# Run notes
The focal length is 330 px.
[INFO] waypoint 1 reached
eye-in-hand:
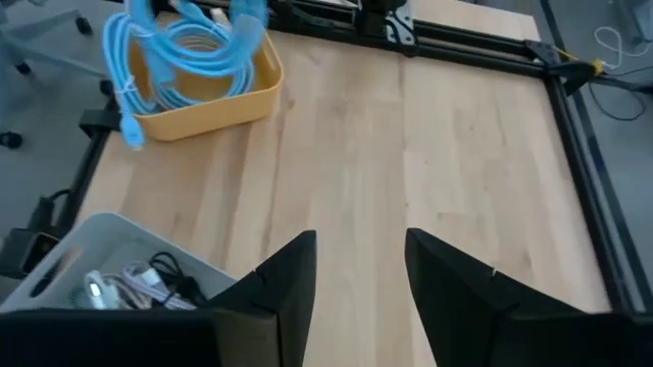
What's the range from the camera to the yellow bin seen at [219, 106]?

41.9 cm, roughly.

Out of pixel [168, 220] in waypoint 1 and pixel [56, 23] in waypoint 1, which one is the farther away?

It would be pixel [56, 23] in waypoint 1.

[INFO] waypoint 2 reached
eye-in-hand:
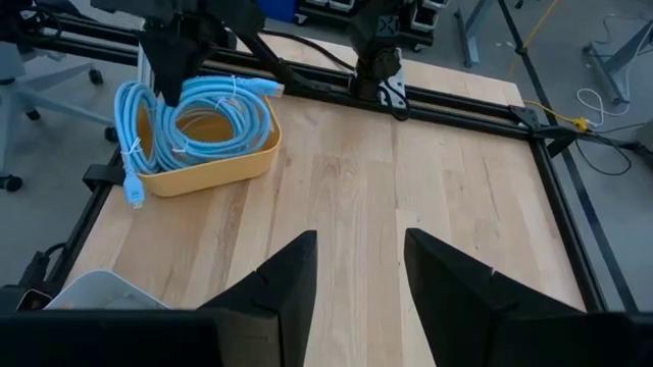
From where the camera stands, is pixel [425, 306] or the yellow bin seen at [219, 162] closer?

That's pixel [425, 306].

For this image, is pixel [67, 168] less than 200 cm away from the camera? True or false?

True.

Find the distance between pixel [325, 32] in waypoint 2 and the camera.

I'd say 212.6 cm.

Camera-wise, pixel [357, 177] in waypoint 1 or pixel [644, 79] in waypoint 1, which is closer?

Pixel [357, 177] in waypoint 1 is the nearer one.

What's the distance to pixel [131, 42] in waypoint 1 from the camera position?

It's about 41.4 cm away.

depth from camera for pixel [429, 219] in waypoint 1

Its depth is about 47.1 cm.

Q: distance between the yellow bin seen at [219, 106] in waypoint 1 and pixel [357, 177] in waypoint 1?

Roughly 21.1 cm.

